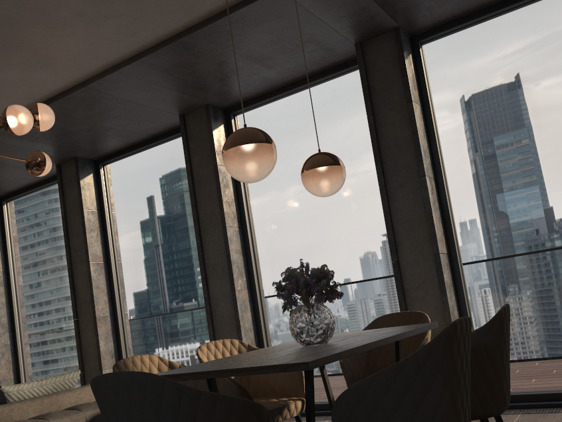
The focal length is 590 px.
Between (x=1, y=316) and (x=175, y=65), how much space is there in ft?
15.0

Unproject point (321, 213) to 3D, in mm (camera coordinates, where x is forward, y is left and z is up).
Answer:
(5303, -366, -27)

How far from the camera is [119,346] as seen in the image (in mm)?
6456

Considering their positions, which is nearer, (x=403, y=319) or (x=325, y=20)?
(x=403, y=319)

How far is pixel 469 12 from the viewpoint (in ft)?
15.5

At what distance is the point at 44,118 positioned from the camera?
3952 mm

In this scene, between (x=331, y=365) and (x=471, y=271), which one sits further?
(x=331, y=365)

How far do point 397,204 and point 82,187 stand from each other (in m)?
3.70

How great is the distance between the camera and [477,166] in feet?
15.2

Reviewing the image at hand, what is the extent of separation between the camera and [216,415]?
1739 mm

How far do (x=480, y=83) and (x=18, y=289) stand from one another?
607 centimetres

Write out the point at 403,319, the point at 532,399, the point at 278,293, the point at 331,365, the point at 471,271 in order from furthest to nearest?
1. the point at 331,365
2. the point at 471,271
3. the point at 532,399
4. the point at 403,319
5. the point at 278,293

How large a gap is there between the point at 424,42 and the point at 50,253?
16.5 ft

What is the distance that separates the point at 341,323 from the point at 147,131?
2.85 meters

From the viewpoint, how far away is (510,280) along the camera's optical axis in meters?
4.44

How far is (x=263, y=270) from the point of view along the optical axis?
5.58 metres

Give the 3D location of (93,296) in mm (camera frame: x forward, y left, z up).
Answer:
(6354, 2062, -943)

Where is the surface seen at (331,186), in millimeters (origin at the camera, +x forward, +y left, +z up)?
(3072, -263, 125)

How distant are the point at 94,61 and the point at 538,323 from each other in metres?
3.88

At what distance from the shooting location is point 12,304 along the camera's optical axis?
7517mm

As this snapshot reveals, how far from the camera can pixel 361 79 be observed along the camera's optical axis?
487 cm

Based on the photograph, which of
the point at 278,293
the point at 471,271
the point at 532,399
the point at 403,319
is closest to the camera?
the point at 278,293

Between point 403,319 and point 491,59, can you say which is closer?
point 403,319
